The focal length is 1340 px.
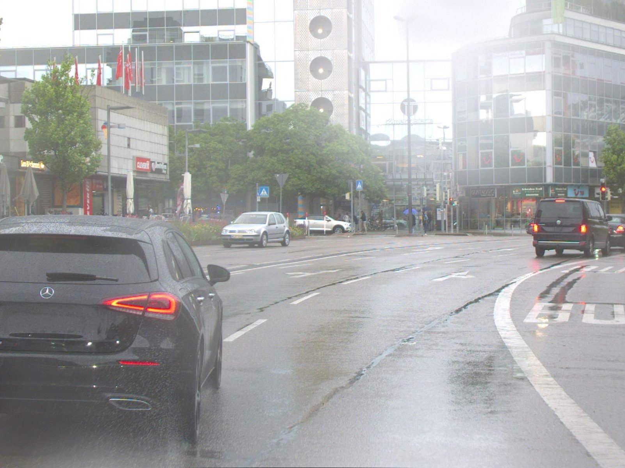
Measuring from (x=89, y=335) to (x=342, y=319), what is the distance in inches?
439

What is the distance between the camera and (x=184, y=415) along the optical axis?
7337 mm

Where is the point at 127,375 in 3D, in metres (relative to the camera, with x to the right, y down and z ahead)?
(-1.03, 0.78, 7.43)

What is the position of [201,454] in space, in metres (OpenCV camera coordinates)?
(-0.65, 1.30, 7.89)

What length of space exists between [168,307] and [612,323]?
1246 cm

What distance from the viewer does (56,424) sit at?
7427 millimetres

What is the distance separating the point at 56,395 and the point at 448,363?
6931mm

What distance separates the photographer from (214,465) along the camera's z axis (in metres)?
7.46

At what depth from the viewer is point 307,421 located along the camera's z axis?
9.84m

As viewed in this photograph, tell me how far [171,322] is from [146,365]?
1.08 feet

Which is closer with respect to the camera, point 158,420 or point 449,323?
point 158,420

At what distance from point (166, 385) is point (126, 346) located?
31cm

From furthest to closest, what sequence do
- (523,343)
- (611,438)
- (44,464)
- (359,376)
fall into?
(523,343)
(359,376)
(611,438)
(44,464)

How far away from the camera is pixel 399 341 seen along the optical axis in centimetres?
1582

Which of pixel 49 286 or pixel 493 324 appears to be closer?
pixel 49 286

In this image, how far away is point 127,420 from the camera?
24.4ft

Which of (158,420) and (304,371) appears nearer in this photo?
(158,420)

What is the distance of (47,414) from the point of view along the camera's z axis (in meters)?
7.44

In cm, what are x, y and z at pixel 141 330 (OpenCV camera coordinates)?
(-95, 53, 740)

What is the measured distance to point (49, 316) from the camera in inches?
294

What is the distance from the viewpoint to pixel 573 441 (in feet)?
29.5

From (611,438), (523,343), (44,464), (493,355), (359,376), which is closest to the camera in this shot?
(44,464)

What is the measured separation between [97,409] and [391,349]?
7782 millimetres
